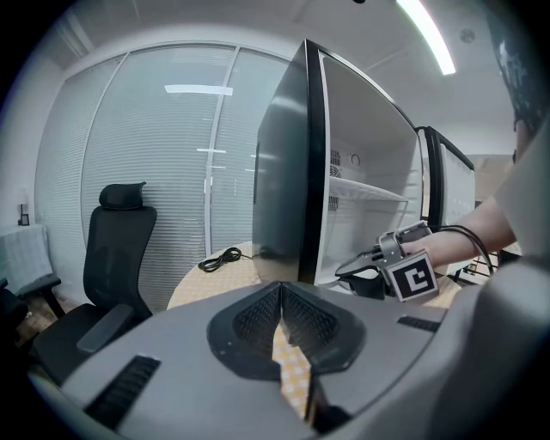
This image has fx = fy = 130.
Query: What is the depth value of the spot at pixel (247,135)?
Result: 77.3 centimetres
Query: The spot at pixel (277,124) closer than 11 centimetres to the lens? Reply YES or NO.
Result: NO
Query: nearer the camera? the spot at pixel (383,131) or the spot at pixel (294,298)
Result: the spot at pixel (294,298)
